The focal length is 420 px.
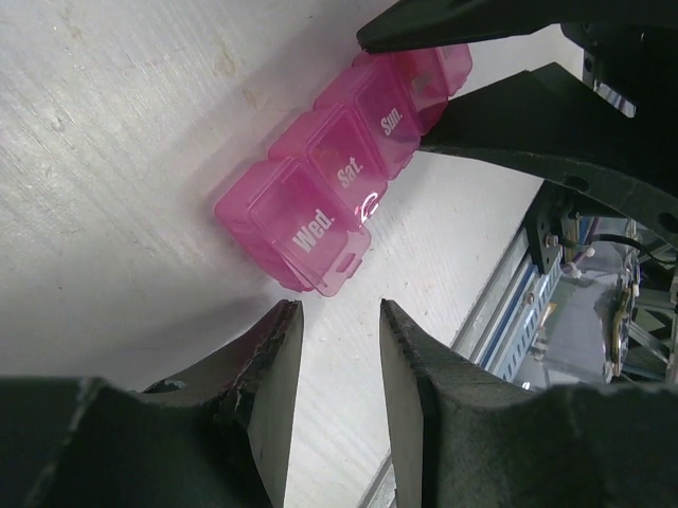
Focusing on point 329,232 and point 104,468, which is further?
point 329,232

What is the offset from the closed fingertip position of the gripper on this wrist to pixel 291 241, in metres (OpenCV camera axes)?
(-0.015, -0.023, -0.020)

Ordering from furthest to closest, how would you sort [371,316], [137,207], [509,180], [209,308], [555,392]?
[509,180] → [371,316] → [209,308] → [137,207] → [555,392]

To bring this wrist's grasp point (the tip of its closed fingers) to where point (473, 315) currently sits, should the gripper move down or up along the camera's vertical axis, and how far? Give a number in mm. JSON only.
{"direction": "down", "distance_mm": 22}

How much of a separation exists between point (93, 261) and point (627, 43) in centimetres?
18.0

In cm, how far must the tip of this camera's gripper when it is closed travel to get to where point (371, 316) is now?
5.2

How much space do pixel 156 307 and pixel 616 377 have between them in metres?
0.894

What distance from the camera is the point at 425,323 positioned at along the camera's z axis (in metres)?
0.236

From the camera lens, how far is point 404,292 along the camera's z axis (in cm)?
21.6

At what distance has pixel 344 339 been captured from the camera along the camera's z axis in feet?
0.611

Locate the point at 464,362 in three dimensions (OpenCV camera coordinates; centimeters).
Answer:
(2.7, 2.2, 8.9)

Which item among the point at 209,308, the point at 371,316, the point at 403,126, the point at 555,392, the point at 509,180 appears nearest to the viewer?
the point at 555,392

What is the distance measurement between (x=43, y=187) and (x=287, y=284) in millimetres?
73

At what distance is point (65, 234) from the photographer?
0.335ft

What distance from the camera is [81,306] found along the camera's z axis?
4.20 inches

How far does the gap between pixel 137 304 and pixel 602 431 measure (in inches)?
4.55

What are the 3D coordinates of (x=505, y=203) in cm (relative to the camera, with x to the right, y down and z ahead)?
(12.0, -3.9, 29.8)

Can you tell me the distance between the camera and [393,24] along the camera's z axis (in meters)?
0.146

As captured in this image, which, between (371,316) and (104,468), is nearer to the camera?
(104,468)

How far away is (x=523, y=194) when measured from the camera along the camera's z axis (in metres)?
0.320

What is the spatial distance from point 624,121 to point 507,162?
4.0 cm

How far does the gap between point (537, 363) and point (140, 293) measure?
39.6 centimetres

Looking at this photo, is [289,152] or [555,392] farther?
[289,152]

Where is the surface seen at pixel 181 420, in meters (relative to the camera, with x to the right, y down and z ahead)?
(-0.018, 0.018, 0.046)

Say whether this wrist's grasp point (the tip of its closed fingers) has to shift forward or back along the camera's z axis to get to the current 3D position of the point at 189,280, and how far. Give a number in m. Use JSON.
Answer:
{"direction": "back", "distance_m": 0.022}

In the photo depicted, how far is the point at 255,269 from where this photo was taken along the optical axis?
14.6 cm

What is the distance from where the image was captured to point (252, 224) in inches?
4.79
